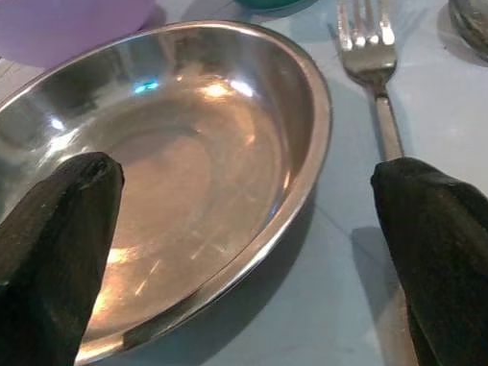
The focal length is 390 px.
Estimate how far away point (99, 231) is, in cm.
8.3
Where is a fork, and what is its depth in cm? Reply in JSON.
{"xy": [366, 41], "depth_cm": 18.3}
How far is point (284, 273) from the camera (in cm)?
12.3
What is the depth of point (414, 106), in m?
0.159
